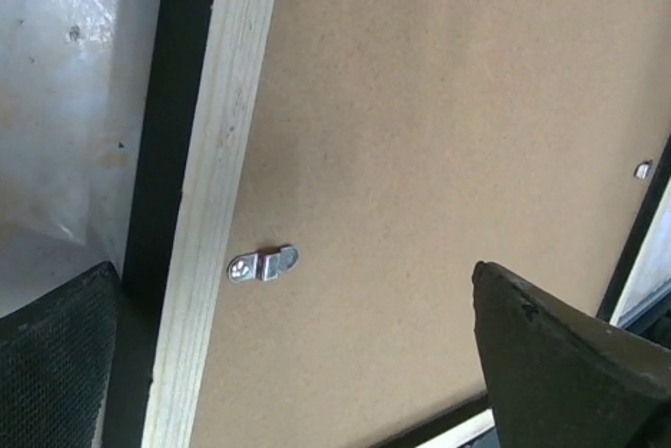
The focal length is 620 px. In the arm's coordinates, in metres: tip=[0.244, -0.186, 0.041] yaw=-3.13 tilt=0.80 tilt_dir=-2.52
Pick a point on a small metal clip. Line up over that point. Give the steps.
Small metal clip: at (263, 262)
Spot straight below the gripper: (244, 246)
Gap right in the picture ≈ 0.006 m
Gap up in the picture ≈ -0.007 m
Picture right, in the arm's axes = (cos(yaw), sin(yaw)) = (cos(-3.13), sin(-3.13)) = (-1.000, -0.012)
Picture up, in the arm's axes = (-sin(yaw), cos(yaw)) = (0.012, -1.000)
Move = gap right × picture right + gap up × picture up = 0.006 × (-1.000, -0.012) + (-0.007) × (0.012, -1.000) = (-0.006, 0.007) m
Goal = tip + move = (0.244, -0.186) + (-0.006, 0.007) = (0.238, -0.179) m
Length of the move = √((-0.006)² + 0.007²) = 0.009 m
Lined up already (within 0.02 m)? 0.009 < 0.02, so yes
